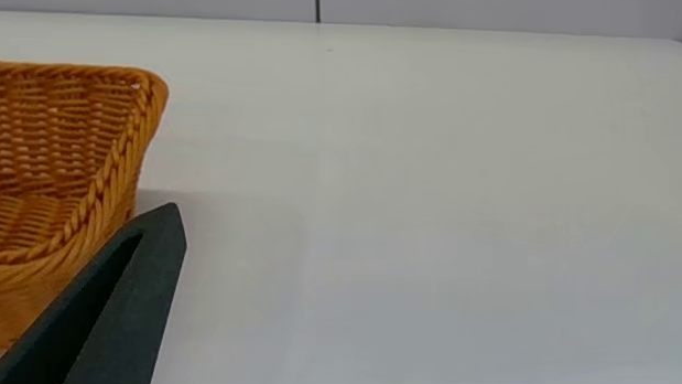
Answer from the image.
**does the basket @ <44, 137> exceed 0.2 metres in distance from the camera
(yes/no)**
yes

**Note to self: check how much farther the point at <679, 84> is from the camera than the table @ <453, 315>. Use meters. Reply in plain English.**
It's 0.25 metres deeper.

**Quick check: how far is the table @ <453, 315> from the basket @ <44, 137>? Use meters. Reply in plain English.**
~0.27 metres

**What's the distance to the point at <1, 159> from the camera position? Use meters. Reply in plain English.**
Somewhere near 0.44 metres.

**distance from camera to the point at <111, 174>? Use meters. Reply in plain English.**
I'd say 0.36 metres.

**What depth does the camera see the point at <542, 203> at? Use meters. Reply in plain English.**
Looks like 0.47 metres.

